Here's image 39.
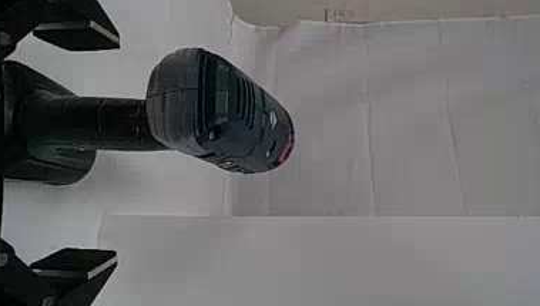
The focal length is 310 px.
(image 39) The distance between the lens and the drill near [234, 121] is thirteen centimetres.
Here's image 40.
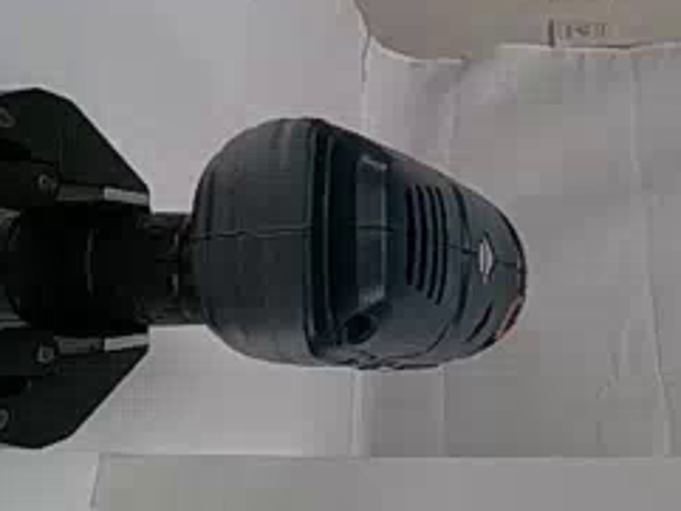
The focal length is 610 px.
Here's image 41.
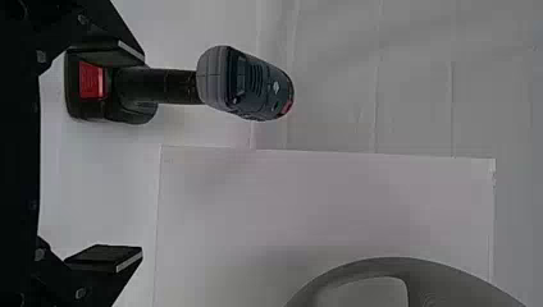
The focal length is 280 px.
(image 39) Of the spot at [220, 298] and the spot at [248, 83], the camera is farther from the spot at [220, 298].
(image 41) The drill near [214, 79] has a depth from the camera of eighteen centimetres.
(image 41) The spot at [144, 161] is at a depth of thirty-three centimetres.
